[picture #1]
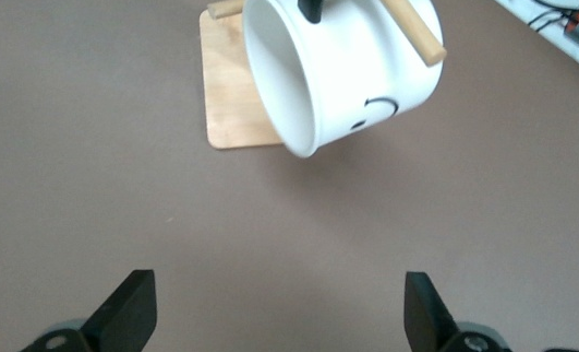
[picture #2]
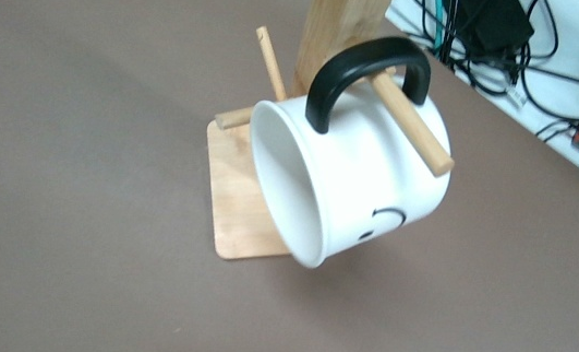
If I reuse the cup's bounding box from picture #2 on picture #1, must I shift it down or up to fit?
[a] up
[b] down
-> [a] up
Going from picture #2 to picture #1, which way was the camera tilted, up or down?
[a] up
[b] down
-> [b] down
